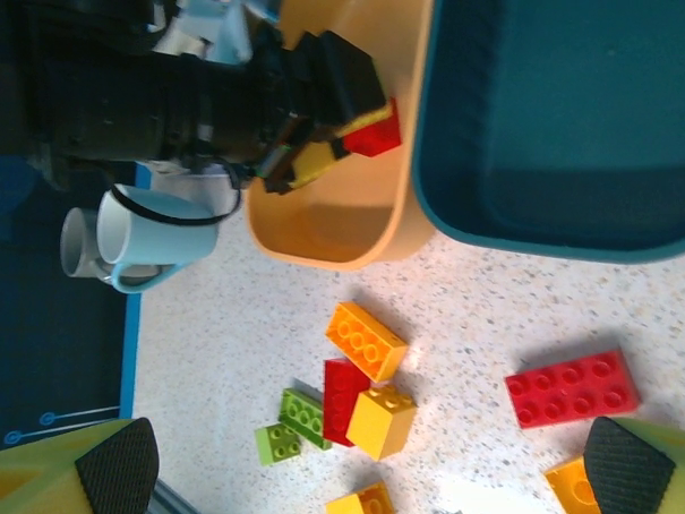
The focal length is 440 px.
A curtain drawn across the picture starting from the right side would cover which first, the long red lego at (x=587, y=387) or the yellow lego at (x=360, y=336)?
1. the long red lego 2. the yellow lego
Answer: 1
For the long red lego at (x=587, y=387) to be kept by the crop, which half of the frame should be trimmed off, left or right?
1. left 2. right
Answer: 1
